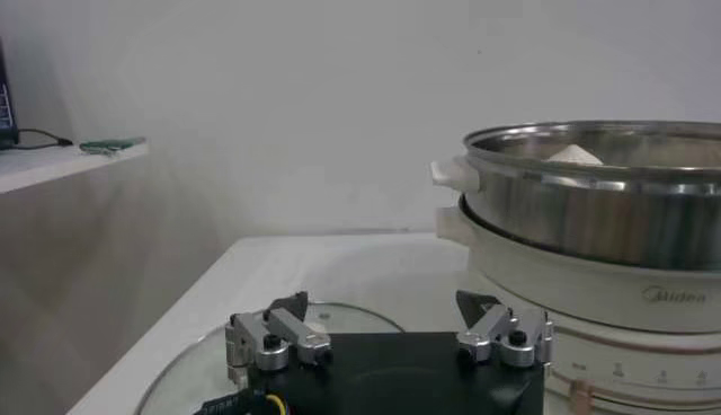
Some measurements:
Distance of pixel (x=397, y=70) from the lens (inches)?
25 in
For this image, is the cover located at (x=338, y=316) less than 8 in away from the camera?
No
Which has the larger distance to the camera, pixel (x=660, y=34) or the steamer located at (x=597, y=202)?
Pixel (x=660, y=34)
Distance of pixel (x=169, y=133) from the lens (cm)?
72 cm
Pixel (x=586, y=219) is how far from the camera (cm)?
27 cm
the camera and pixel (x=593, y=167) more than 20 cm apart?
Yes
